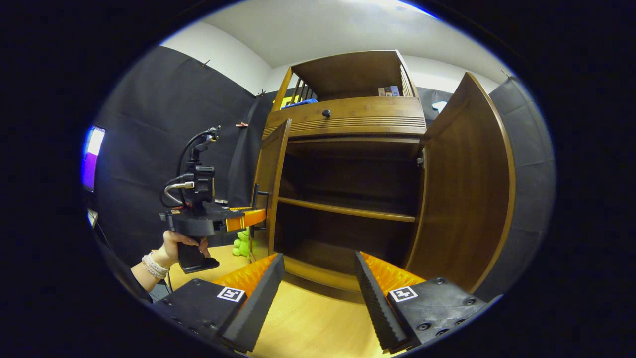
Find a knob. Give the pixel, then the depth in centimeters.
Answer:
[326, 113], 43.5 centimeters

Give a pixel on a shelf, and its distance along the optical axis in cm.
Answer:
(348, 211), 40.8 cm

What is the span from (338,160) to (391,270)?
673mm

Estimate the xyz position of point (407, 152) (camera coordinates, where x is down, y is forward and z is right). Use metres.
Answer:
(-0.109, 0.446, 0.285)

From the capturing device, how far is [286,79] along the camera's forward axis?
0.636 metres

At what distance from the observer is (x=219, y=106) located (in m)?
0.885

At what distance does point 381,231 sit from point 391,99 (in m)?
0.608

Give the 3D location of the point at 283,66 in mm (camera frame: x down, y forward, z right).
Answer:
(-1805, 1588, -486)

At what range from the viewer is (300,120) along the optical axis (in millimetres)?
496

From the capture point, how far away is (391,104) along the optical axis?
36.6 centimetres

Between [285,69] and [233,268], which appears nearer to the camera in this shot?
[233,268]

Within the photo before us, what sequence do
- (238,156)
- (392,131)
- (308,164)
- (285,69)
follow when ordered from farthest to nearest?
(285,69) > (238,156) > (308,164) > (392,131)

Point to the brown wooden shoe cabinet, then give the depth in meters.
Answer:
(348, 124), 0.418 meters

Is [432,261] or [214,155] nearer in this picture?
[432,261]

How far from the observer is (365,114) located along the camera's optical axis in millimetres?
398

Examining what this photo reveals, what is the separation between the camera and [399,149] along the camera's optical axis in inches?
16.77

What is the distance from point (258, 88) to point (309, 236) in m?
1.906

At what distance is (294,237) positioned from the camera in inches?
30.37

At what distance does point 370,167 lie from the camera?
673mm

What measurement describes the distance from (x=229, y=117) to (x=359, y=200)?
113.3cm
